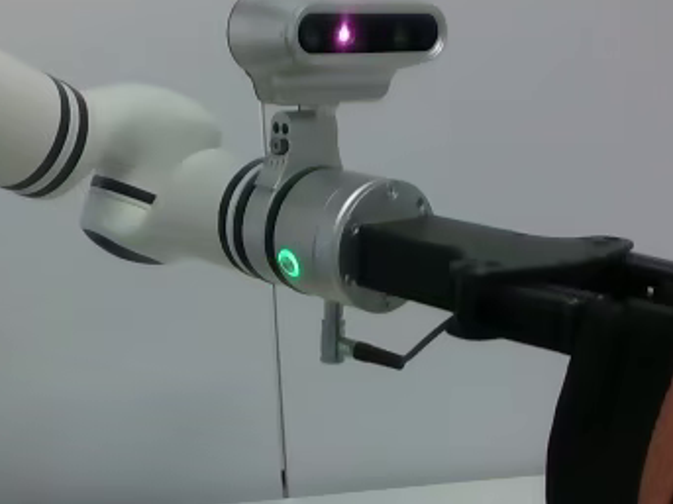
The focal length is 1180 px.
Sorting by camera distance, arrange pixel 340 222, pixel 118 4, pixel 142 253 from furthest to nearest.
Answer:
pixel 118 4, pixel 142 253, pixel 340 222

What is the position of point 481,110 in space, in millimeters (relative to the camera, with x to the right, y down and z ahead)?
(108, -105, 903)

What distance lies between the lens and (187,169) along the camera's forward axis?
577 mm

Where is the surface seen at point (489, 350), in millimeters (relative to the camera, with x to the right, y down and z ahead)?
(119, 76, 926)

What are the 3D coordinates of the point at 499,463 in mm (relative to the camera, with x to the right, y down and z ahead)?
(128, 167, 936)

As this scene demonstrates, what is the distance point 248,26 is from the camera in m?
0.501

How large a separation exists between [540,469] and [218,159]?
1.589ft

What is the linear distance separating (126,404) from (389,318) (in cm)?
20.9

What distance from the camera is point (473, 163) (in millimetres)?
907

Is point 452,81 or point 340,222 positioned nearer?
point 340,222

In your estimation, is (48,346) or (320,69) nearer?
(320,69)

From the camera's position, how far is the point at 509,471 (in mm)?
939

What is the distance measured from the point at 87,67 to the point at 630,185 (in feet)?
1.376

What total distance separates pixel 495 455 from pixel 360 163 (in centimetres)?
25.5

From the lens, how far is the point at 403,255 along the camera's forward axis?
0.467 m

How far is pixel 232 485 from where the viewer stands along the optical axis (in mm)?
894

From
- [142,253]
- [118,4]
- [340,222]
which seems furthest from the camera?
[118,4]

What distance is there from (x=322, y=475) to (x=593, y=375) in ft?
1.871

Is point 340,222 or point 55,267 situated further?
point 55,267

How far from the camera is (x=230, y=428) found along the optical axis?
35.02 inches

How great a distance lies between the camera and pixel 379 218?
496mm

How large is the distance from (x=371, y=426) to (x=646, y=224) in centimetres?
26.4

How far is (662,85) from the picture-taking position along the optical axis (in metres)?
0.929
